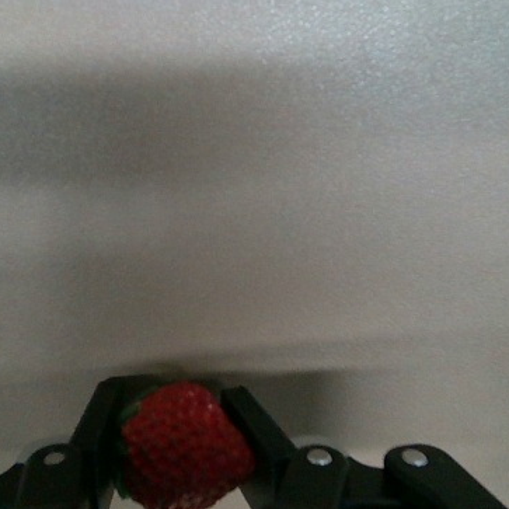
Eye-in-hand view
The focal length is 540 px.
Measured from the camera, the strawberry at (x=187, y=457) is 13cm away.
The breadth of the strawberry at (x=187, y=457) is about 3cm.
